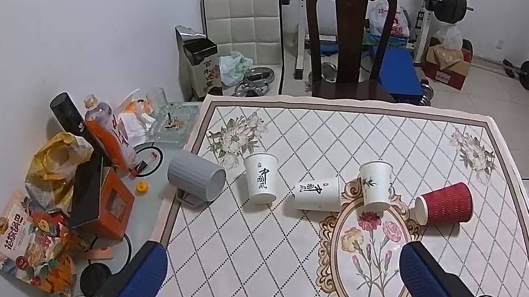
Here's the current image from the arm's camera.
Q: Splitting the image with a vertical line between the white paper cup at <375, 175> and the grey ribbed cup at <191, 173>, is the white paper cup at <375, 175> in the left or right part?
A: right
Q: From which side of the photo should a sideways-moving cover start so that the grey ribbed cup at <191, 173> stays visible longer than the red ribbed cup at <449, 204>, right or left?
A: right
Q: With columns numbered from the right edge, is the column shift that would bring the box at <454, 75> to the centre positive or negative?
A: positive
